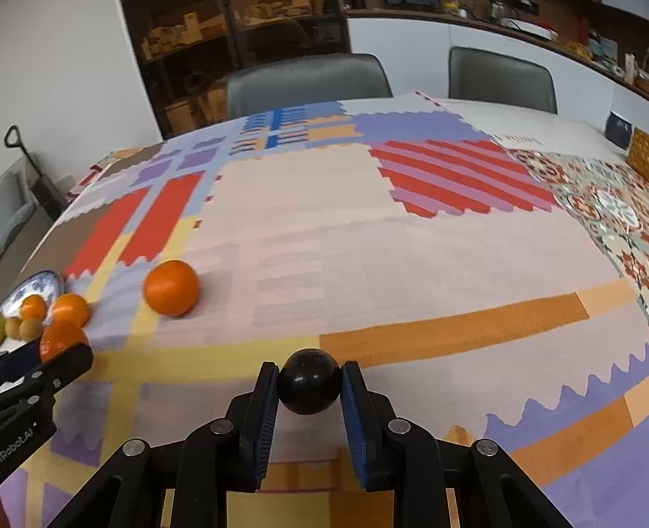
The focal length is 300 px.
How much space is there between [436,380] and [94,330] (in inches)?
9.78

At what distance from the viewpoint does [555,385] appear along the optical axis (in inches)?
4.75

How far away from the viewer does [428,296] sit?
0.177m

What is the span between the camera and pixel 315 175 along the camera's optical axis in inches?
12.03

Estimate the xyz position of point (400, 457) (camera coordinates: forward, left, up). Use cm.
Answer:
(6.2, -2.0, -4.8)

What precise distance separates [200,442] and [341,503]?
0.081 metres

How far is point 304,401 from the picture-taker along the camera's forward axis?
104mm

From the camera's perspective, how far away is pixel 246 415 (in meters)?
0.076

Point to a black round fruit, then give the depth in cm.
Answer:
(308, 385), 10.3 cm

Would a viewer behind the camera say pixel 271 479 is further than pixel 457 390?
No

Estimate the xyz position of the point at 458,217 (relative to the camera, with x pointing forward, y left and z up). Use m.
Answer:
(0.233, -0.114, 0.041)

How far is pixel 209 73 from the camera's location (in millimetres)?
1020

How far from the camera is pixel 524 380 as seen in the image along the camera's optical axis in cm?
12.7

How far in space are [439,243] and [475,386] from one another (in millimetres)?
112

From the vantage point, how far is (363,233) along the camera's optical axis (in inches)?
8.94

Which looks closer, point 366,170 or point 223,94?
point 366,170

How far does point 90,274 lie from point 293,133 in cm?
33.7

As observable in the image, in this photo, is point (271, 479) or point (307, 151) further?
point (307, 151)
